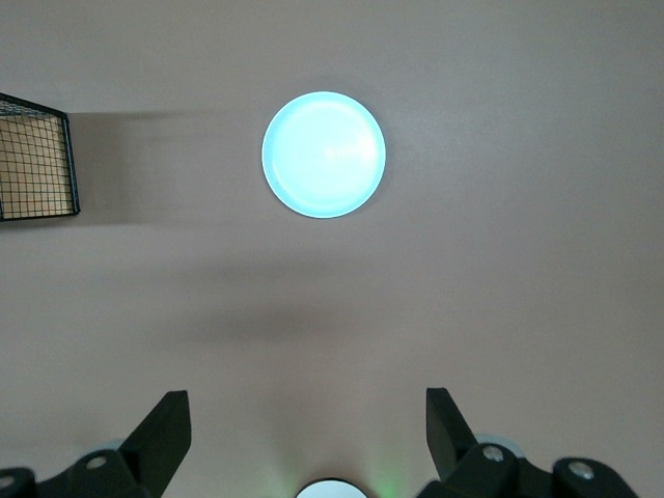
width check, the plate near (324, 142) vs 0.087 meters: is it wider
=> Yes.
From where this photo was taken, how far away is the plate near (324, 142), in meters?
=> It's about 0.611 meters away.
